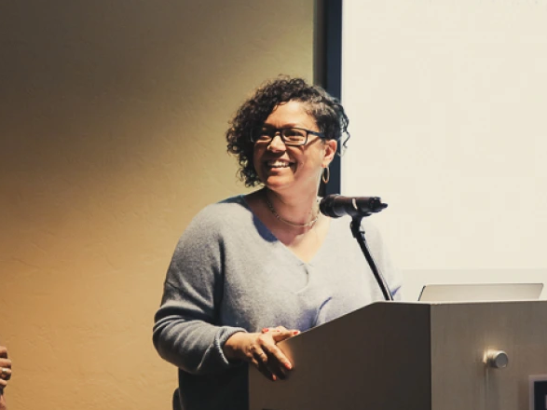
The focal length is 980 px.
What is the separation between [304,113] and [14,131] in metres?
0.91

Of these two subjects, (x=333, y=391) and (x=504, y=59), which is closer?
(x=333, y=391)

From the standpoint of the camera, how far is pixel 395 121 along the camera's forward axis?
315cm

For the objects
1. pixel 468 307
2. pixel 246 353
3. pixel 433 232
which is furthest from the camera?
pixel 433 232

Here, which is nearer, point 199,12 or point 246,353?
point 246,353

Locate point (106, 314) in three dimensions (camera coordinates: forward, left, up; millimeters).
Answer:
(2888, 495, -325)

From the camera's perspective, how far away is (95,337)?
287 cm

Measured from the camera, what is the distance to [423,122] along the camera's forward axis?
125 inches

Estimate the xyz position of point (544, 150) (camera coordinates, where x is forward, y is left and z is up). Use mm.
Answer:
(3304, -889, 179)

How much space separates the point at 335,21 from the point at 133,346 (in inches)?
46.7

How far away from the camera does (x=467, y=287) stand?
5.91 feet

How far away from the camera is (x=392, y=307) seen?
1.65 meters

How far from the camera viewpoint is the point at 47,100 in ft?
9.34

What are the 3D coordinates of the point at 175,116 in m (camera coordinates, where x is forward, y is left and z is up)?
(3.00, 0.30, 0.27)

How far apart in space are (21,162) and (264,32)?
867 millimetres

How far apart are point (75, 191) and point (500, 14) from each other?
150cm

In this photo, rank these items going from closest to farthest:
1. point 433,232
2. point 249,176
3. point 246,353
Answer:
point 246,353, point 249,176, point 433,232

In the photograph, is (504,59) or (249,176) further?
(504,59)

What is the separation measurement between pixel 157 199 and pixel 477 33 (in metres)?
1.18

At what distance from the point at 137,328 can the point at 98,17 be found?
37.0 inches

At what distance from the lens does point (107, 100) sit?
9.57ft

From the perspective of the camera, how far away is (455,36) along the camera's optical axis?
126 inches

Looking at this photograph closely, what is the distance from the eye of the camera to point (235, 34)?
3075 mm
